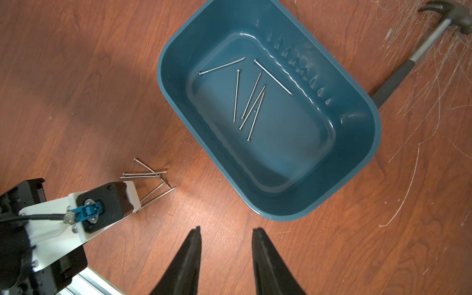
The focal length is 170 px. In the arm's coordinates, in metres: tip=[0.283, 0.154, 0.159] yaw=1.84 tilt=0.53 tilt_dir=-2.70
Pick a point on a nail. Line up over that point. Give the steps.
Nail: pixel (256, 62)
Where the gripper would land: (241, 190)
Offset right in the picture ≈ 0.021 m
Offset up in the picture ≈ 0.174 m
Picture right, in the arm's axes = (cos(yaw), sin(yaw)) = (cos(1.84), sin(1.84)) = (-0.266, 0.964)
Picture up, in the arm's axes = (-sin(yaw), cos(yaw)) = (-0.964, -0.266)
Move = offset right × picture right + offset up × picture up = 0.021 × (-0.266, 0.964) + 0.174 × (-0.964, -0.266) = (-0.173, -0.026) m
Target = tip + move = (0.283, 0.154) + (-0.173, -0.026) = (0.110, 0.128) m
Distance to move = √((-0.173)² + (-0.026)²) = 0.175 m
Lined up to begin with (within 0.02 m)? 0.175 ≥ 0.02, so no
